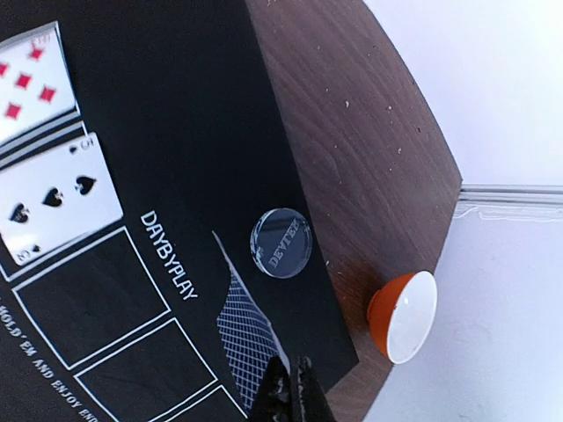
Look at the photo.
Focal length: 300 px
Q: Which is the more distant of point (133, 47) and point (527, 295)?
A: Point (527, 295), by depth.
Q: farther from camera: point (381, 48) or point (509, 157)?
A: Point (509, 157) is the farther one.
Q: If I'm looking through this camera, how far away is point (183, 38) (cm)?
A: It's about 19.2 centimeters away.
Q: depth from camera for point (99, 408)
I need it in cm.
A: The depth is 16.5 centimeters.
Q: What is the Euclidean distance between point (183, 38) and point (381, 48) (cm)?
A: About 27.2 centimeters, straight-line.
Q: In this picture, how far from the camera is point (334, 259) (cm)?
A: Looks like 30.7 centimeters.
